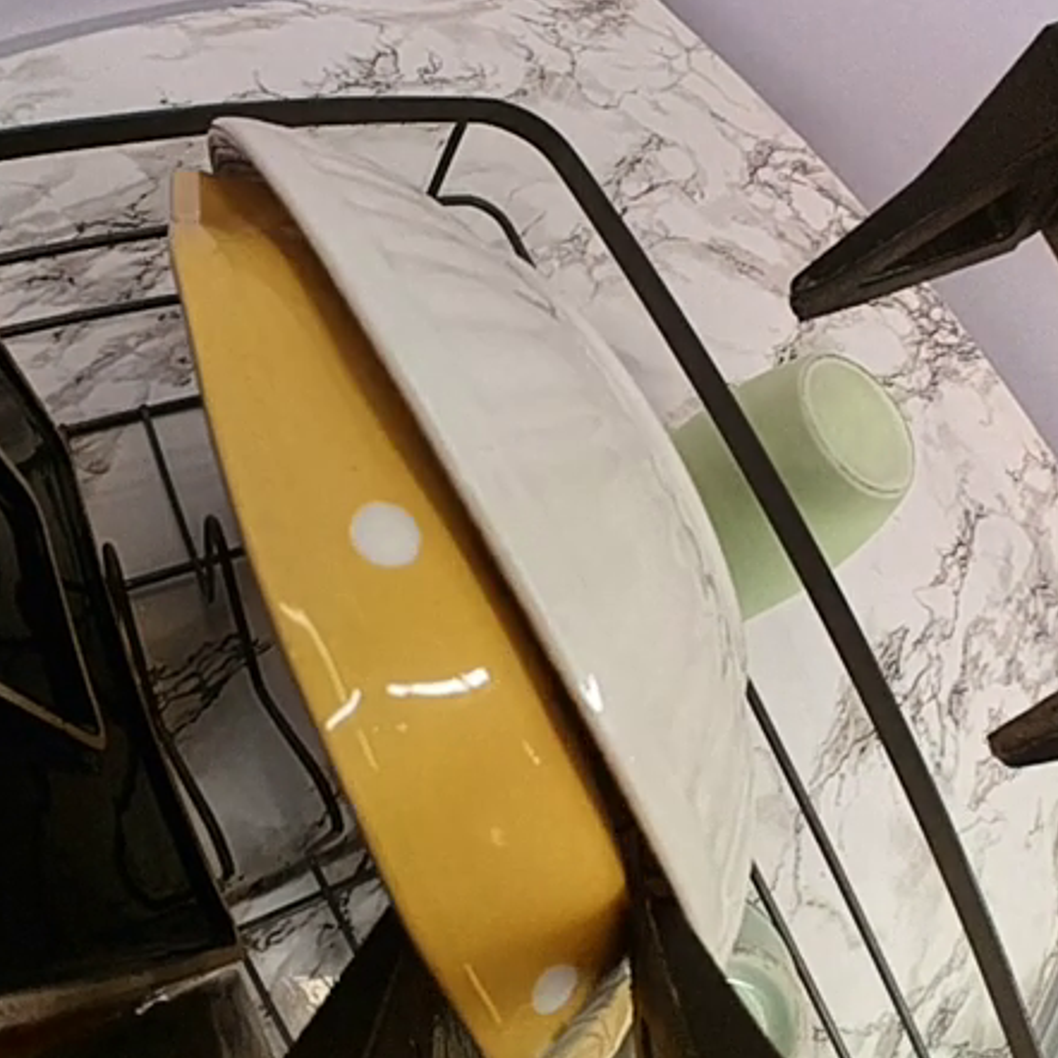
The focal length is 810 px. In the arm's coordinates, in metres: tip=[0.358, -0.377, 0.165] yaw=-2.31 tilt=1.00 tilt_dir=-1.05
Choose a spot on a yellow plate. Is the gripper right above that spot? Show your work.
Yellow plate: at (432, 690)
Where the gripper would land: (532, 935)
Error right in the image ~ -0.022 m
Error up in the image ~ 0.023 m
Image right, in the arm's axes = (cos(yaw), sin(yaw)) = (cos(-2.31), sin(-2.31)) = (-0.674, -0.739)
Image up, in the arm's axes = (-sin(yaw), cos(yaw)) = (0.739, -0.674)
Move = error right * image right + error up * image up = -0.022 * (-0.674, -0.739) + 0.023 * (0.739, -0.674) = (0.032, 0.001) m
New position = tip + move = (0.358, -0.377) + (0.032, 0.001) = (0.390, -0.376) m
Length of the move = sqrt(0.032**2 + 0.001**2) = 0.032 m
Lined up (within 0.02 m)? 0.032 >= 0.02, so no
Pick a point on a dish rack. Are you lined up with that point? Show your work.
Dish rack: at (214, 558)
Where the gripper would land: (532, 935)
Error right in the image ~ -0.043 m
Error up in the image ~ 0.112 m
Image right, in the arm's axes = (cos(yaw), sin(yaw)) = (cos(-2.31), sin(-2.31)) = (-0.674, -0.739)
Image up, in the arm's axes = (-sin(yaw), cos(yaw)) = (0.739, -0.674)
Move = error right * image right + error up * image up = -0.043 * (-0.674, -0.739) + 0.112 * (0.739, -0.674) = (0.112, -0.044) m
New position = tip + move = (0.358, -0.377) + (0.112, -0.044) = (0.470, -0.421) m
Length of the move = sqrt(0.112**2 + (-0.044)**2) = 0.120 m
Lined up (within 0.02 m)? 0.120 >= 0.02, so no
